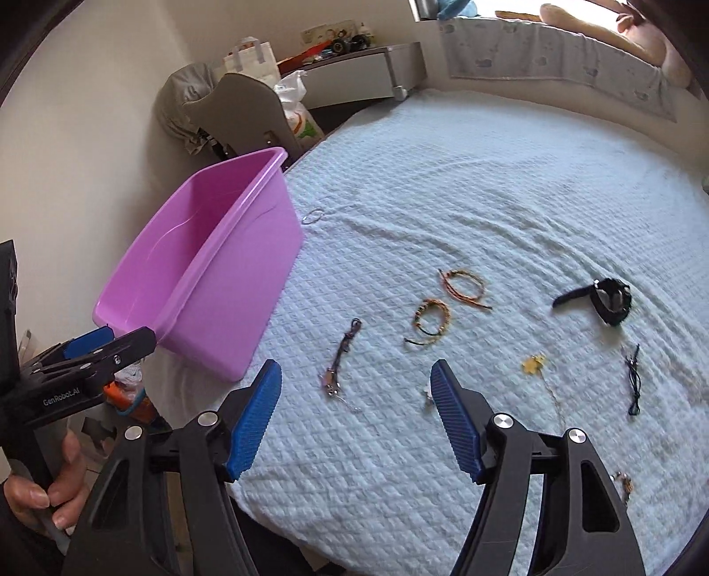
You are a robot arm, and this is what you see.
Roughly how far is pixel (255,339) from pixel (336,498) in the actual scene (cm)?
About 25.1 centimetres
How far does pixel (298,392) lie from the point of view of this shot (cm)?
About 33.9 centimetres
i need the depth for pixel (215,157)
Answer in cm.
About 117.5 centimetres
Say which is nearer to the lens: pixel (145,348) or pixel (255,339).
Pixel (145,348)
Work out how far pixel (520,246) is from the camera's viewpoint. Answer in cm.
About 37.3 centimetres
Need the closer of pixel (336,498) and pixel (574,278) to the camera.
Pixel (336,498)
